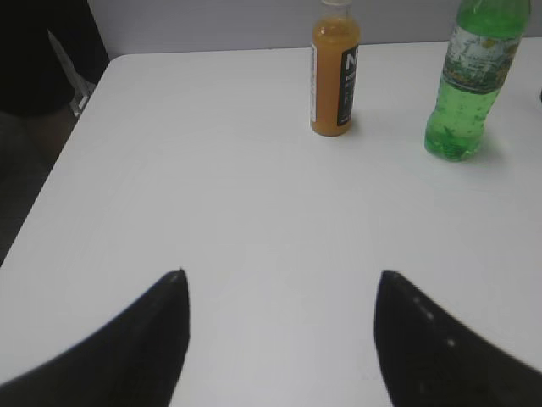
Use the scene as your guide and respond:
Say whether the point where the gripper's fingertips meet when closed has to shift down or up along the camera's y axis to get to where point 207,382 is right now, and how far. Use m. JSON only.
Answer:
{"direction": "down", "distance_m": 0.108}

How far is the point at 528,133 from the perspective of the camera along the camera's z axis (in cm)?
49.9

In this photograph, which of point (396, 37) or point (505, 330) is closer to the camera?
point (505, 330)

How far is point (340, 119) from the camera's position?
483 mm

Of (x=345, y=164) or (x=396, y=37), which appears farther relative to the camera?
(x=396, y=37)

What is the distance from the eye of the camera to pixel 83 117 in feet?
1.725

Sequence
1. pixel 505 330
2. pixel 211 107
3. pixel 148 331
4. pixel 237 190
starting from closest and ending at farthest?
pixel 148 331
pixel 505 330
pixel 237 190
pixel 211 107

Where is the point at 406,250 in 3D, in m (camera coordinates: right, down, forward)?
(0.124, 0.054, 0.387)

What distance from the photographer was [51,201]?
1.412 feet

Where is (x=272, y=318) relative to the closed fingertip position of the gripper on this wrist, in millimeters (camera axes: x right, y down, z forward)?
(-3, 71, 222)

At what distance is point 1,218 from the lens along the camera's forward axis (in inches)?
54.03

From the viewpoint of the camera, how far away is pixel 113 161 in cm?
47.1

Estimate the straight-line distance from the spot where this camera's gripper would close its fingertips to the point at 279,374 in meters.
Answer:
0.218

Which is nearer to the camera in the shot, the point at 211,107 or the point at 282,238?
the point at 282,238

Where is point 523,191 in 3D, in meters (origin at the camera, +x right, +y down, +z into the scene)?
(0.260, -0.001, 0.436)

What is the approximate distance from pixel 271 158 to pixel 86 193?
0.657ft

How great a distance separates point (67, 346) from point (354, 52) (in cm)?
37.2

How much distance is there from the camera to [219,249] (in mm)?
388

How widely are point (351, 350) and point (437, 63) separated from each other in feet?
1.500

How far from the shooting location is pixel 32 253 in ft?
1.269

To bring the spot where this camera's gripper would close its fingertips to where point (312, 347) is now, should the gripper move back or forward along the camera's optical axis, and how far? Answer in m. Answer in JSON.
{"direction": "forward", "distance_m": 0.206}

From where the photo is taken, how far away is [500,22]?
33.9 centimetres

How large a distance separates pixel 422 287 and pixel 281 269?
122 millimetres

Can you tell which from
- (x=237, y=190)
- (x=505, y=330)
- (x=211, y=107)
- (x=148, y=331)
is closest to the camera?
(x=148, y=331)

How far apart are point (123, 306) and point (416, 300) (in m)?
0.306

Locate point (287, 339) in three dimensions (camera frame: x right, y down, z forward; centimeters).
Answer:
(1.1, 11.7, 33.0)

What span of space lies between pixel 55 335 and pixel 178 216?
0.144 m
